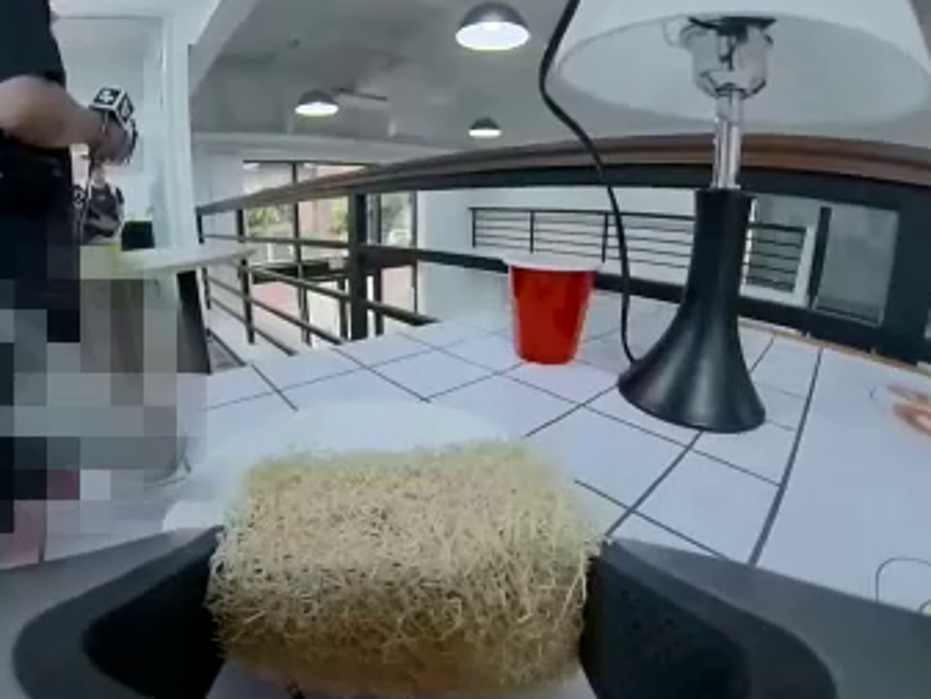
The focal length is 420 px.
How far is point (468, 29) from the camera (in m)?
2.431
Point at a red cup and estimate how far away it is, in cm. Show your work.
Location: (551, 291)
Edges: (515, 309), (587, 309)
Size in pixels = 587 − 515 = 72 px
Real size ≈ 5.2 cm
Distance = focal length × real size / size in pixels = 420 × 5.2 / 72 = 30.3 cm
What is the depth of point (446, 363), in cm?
31.3
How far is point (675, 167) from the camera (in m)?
0.538
